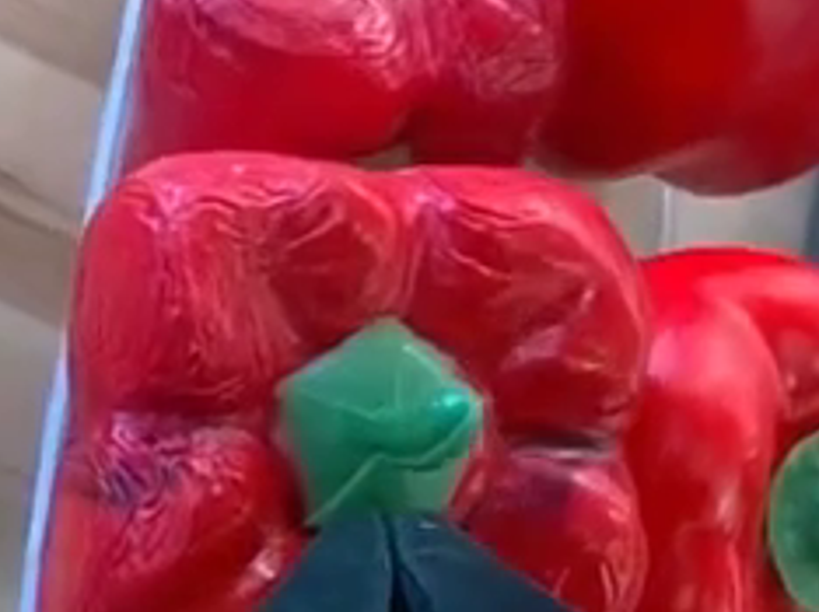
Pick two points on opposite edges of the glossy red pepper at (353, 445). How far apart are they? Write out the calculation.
Physical size: about 6.1 cm
Edges: (66, 442), (619, 449)
Size in the image = sqrt((619 - 66)^2 + (449 - 442)^2) = 553 px
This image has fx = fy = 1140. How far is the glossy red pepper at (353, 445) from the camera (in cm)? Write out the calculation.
Distance from the camera = focal length * physical size / size in the image = 1140 * 6.1 / 553 = 12.6 cm
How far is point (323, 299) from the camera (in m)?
0.12
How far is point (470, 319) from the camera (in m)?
0.12
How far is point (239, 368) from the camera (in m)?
0.12
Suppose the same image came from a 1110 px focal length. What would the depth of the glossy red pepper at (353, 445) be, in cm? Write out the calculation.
Distance from the camera = focal length * physical size / size in the image = 1110 * 6.1 / 553 = 12.2 cm
